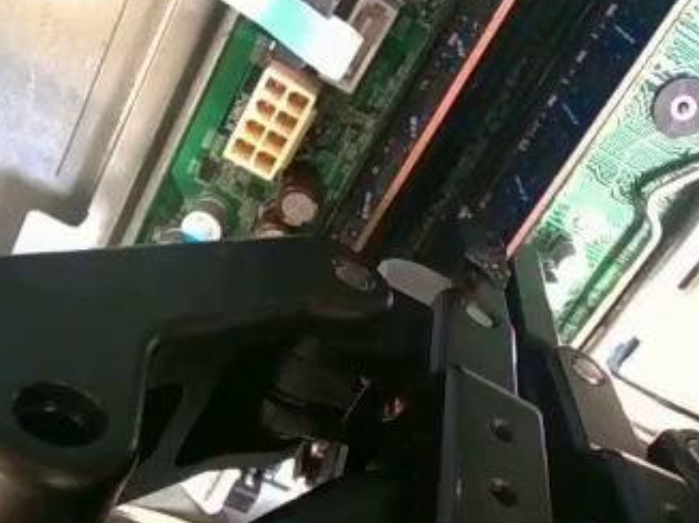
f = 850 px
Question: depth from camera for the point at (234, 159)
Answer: Depth: 157 mm.

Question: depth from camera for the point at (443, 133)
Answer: Depth: 155 mm.

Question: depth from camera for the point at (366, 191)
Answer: Depth: 154 mm.

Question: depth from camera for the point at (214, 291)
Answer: Depth: 97 mm.

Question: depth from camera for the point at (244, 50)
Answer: Depth: 161 mm.

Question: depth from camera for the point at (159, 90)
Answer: Depth: 178 mm.

